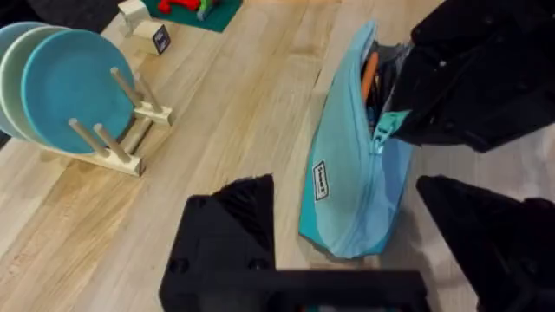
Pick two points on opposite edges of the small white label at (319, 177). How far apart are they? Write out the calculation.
Real size ≈ 3.2 cm
Edges: (318, 163), (322, 198)
Apparent size = √((322 - 318)² + (198 - 163)²) = 35 px
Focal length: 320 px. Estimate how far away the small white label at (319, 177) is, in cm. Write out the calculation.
Distance = focal length · real size / apparent size = 320 · 3.2 / 35 = 29.3 cm
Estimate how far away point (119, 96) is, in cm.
33.5
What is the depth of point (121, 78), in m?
0.317
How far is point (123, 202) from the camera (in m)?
0.315
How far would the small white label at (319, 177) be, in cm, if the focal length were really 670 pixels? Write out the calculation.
Distance = focal length · real size / apparent size = 670 · 3.2 / 35 = 61.3 cm
